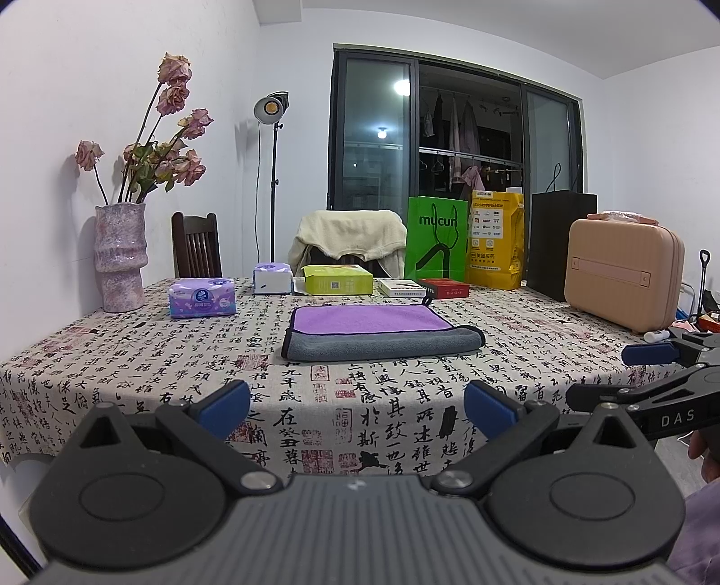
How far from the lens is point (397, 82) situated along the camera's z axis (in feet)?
7.543

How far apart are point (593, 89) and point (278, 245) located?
11.693 feet

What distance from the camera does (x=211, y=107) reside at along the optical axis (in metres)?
1.355

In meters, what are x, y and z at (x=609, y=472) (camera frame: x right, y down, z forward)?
(0.053, 0.037, 0.049)

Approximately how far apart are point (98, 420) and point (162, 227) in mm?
1173

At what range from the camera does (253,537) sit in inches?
1.66

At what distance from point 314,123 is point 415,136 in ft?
2.597

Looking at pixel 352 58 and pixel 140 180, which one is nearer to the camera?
pixel 140 180

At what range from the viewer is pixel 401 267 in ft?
6.217

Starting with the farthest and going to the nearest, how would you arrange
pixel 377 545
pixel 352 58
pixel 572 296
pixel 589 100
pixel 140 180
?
pixel 589 100
pixel 352 58
pixel 572 296
pixel 140 180
pixel 377 545

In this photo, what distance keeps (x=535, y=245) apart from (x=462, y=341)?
2.456 feet

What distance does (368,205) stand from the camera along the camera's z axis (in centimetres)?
255.2

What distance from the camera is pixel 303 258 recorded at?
177.7 cm

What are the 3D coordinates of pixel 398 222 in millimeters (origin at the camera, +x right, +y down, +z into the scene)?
(227, -434, 1867)

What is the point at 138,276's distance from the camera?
2.191ft

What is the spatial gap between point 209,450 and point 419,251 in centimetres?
98.2

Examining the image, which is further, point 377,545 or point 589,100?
point 589,100

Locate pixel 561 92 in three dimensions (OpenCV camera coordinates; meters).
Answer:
(1.985, -2.020, 2.354)

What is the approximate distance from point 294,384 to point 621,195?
12.484ft

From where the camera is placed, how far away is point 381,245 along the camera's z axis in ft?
6.094

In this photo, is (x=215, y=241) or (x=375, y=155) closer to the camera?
(x=215, y=241)

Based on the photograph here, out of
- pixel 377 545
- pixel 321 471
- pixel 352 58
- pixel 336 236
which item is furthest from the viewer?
pixel 352 58

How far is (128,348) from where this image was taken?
44.3 cm
